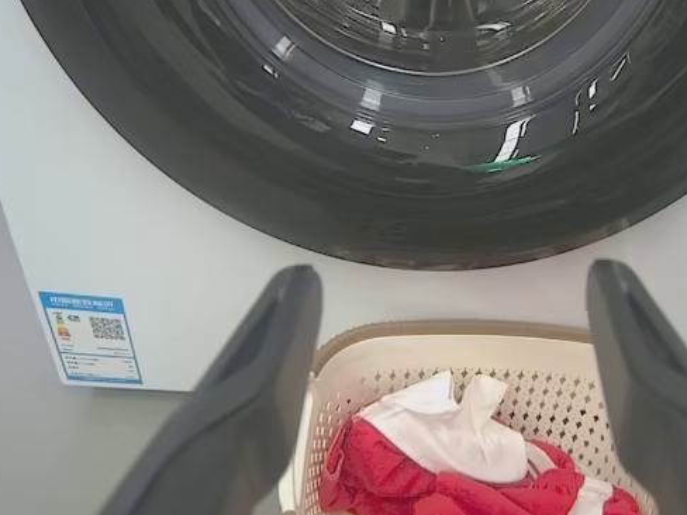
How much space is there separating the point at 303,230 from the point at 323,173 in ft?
0.152

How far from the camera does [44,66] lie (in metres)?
0.464

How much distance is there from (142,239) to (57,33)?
0.184 m

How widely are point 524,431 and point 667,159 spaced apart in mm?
291

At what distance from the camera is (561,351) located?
22.00 inches

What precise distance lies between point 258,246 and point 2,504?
0.973ft

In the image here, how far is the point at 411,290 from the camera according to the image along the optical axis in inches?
21.76

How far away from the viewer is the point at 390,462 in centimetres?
53.9

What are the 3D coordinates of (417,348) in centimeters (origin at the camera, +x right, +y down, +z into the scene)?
(6.2, 7.5, 56.9)

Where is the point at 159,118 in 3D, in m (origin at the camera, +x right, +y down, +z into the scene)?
(-0.111, -0.085, 0.435)

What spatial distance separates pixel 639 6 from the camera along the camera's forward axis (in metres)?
0.386

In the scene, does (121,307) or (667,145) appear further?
(121,307)

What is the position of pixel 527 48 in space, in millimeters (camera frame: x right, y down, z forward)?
(123, -139, 436)

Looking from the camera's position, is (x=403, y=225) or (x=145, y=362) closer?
(x=403, y=225)

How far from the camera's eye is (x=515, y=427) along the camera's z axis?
59.8cm

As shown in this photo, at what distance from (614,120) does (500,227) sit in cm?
10.3

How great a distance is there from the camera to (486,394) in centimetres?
55.9

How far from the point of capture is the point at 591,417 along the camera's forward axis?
55.8 cm

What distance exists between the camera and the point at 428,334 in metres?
0.563

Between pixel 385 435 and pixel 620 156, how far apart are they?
10.66 inches
